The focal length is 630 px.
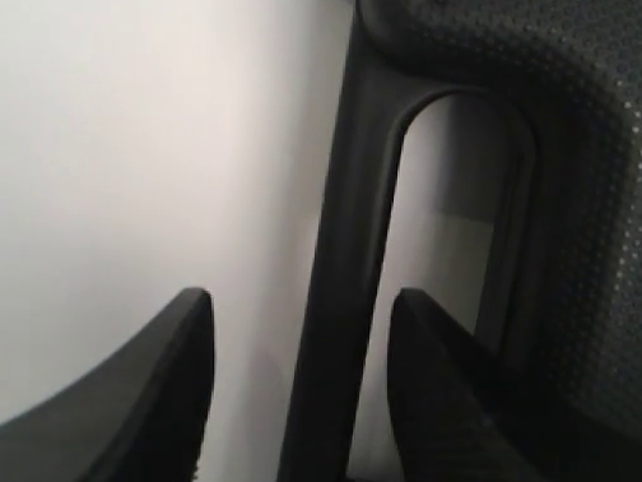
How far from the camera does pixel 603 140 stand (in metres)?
0.104

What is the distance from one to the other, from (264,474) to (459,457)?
0.346 ft

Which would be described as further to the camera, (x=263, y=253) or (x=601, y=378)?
(x=263, y=253)

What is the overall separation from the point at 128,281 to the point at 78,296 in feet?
0.048

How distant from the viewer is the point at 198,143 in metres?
0.162

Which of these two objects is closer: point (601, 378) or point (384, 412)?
point (601, 378)

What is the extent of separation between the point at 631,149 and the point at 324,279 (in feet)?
0.200

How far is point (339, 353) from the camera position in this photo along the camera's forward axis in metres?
0.132

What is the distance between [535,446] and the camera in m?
0.069

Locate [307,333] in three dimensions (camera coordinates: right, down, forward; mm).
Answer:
(-3, 19, 134)

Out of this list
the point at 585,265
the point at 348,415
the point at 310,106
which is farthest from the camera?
the point at 310,106

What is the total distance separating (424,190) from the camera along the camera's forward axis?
16.0 cm

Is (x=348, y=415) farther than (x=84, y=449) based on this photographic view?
Yes

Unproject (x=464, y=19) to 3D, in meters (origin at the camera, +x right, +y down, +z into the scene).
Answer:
(0.024, -0.036, 0.102)

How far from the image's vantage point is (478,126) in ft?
0.514

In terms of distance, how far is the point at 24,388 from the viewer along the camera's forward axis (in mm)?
174

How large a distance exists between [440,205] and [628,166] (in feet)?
0.199

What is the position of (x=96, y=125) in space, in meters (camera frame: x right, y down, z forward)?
(-0.059, -0.030, 0.162)

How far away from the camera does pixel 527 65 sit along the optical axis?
0.104m

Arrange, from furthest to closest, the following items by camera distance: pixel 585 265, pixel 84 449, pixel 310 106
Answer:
pixel 310 106, pixel 585 265, pixel 84 449

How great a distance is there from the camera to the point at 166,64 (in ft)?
0.521

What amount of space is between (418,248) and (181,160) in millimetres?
66
